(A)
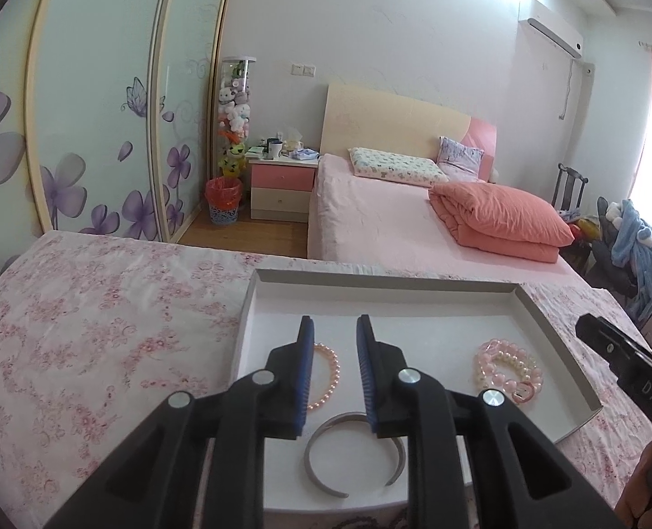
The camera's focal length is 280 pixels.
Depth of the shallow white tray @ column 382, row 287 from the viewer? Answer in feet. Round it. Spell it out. One foot
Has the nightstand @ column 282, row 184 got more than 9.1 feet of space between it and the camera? No
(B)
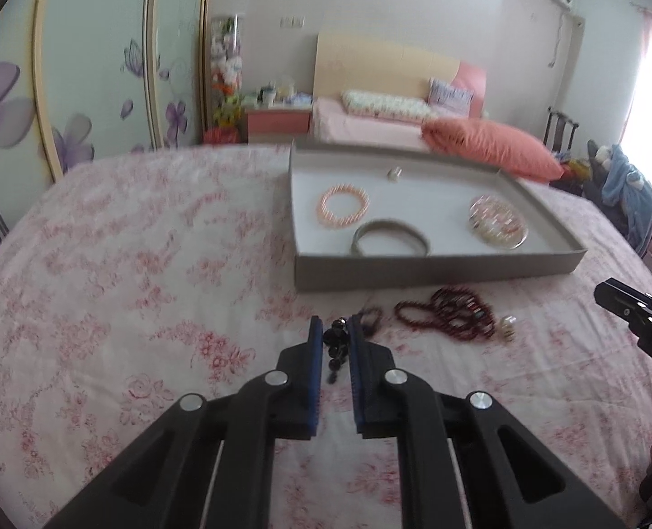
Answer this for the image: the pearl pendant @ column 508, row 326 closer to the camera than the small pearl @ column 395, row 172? Yes
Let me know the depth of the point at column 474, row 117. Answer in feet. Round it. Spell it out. Six feet
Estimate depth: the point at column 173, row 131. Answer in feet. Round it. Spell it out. Five feet
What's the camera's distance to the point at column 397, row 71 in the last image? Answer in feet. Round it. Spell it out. Six feet
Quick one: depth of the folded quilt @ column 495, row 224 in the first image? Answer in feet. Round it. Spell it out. Three feet
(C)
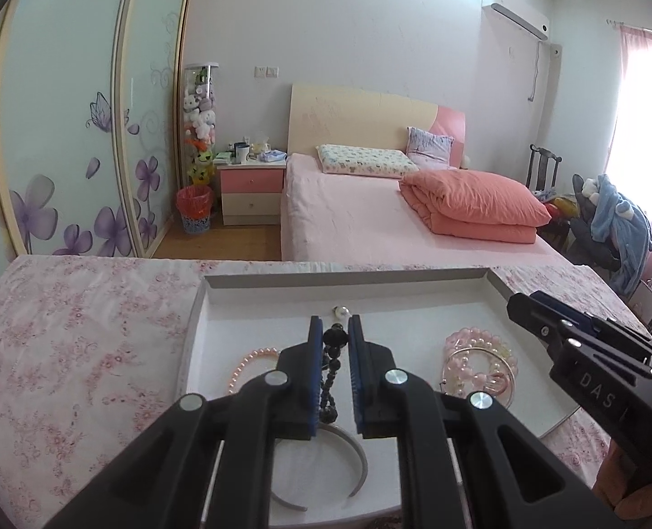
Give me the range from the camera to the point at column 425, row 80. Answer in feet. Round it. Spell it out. Six feet
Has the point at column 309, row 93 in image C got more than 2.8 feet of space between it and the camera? Yes
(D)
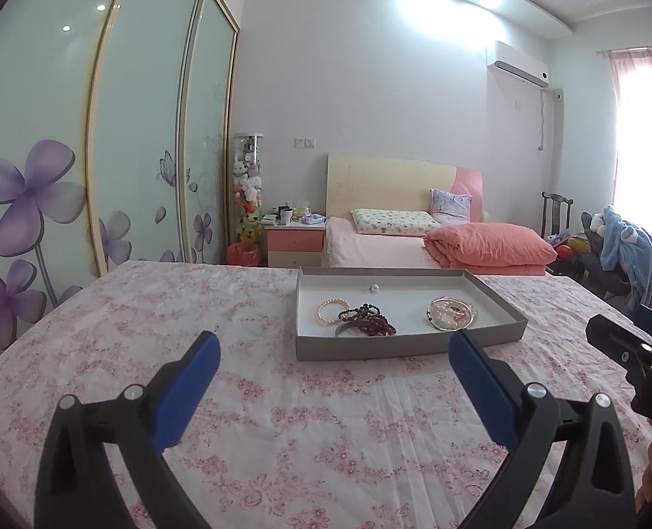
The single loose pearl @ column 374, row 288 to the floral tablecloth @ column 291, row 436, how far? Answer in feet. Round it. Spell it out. One foot
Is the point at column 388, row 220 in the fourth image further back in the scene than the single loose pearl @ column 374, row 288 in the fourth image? Yes
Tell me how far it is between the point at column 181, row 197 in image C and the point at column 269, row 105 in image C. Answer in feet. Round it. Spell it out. Three feet
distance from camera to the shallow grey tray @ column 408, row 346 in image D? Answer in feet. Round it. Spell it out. One foot
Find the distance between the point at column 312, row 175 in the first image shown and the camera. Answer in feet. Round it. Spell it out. Six feet
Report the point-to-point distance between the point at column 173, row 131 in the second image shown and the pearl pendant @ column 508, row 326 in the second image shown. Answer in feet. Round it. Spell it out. Six feet
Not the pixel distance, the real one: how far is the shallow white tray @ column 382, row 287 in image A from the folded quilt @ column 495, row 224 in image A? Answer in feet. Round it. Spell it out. Three feet
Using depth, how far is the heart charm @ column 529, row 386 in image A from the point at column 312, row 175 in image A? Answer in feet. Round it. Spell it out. Six feet
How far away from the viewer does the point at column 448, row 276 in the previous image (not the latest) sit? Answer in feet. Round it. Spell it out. One foot
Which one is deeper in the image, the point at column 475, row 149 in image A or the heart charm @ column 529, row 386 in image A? The point at column 475, row 149 in image A
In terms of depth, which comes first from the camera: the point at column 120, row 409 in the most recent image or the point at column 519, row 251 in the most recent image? The point at column 120, row 409 in the most recent image
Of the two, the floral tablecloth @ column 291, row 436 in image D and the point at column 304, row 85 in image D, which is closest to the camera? The floral tablecloth @ column 291, row 436 in image D
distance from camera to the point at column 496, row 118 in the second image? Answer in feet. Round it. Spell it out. Seven feet
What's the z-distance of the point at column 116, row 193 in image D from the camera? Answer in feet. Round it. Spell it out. Three feet
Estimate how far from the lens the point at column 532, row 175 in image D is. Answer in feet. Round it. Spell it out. Eight feet
